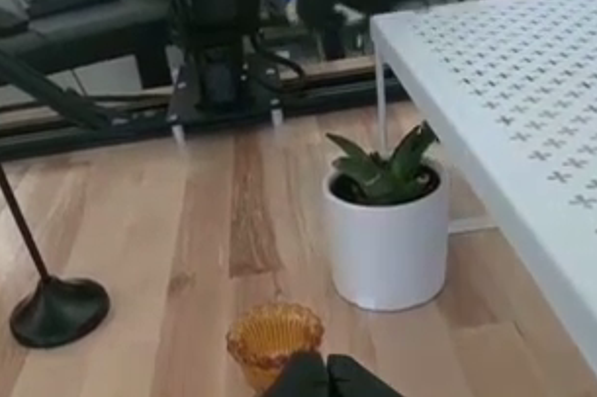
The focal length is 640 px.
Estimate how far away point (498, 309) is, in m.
0.38
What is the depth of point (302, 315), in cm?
25.5
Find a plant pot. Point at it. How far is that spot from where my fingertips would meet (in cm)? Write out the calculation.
Where the fingertips would meet: pixel (326, 380), depth ~ 10.9 cm
Plant pot: pixel (388, 239), depth ~ 36.3 cm
Forward = object depth - fingertip depth = 36.3 - 10.9 = 25.4 cm
Right of the fingertips ~ 6.0 cm
Down from the fingertips ~ -3.7 cm
Distance = sqrt(forward**2 + right**2 + down**2) = sqrt(25.4**2 + 6.0**2 + (-3.7)**2) = 26.4 cm
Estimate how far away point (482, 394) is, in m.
0.33
